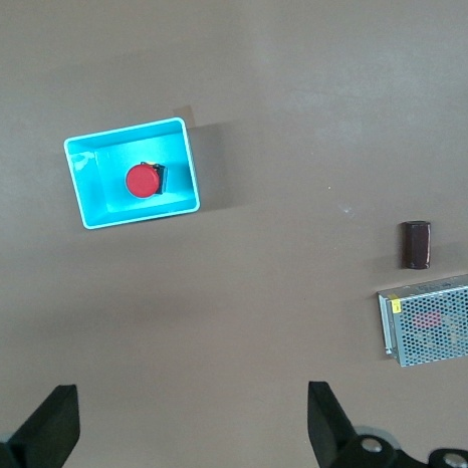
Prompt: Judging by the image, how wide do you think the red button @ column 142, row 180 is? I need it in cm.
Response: Best guess: 3.7 cm.

